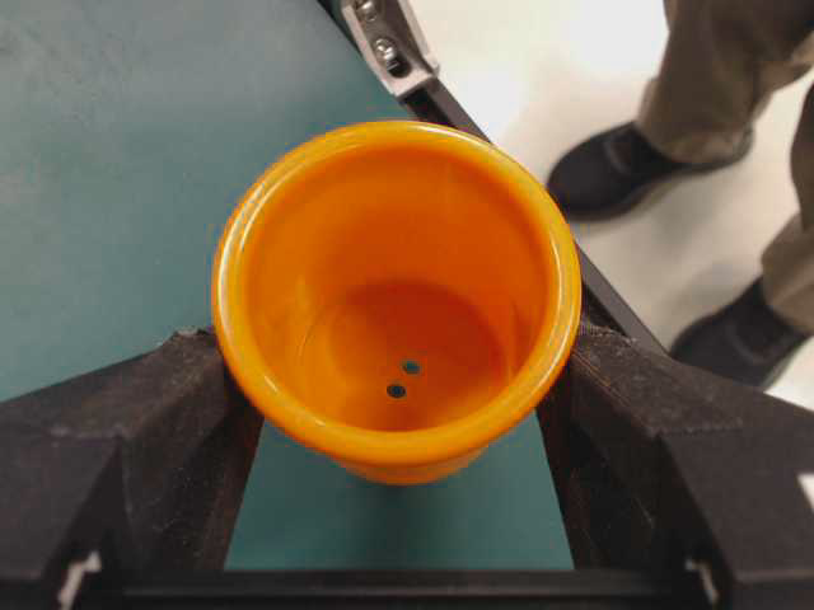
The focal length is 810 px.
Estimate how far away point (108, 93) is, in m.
0.211
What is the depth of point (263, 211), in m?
0.128
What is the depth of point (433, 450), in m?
0.109
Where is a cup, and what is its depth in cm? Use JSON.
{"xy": [397, 296], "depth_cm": 16.3}
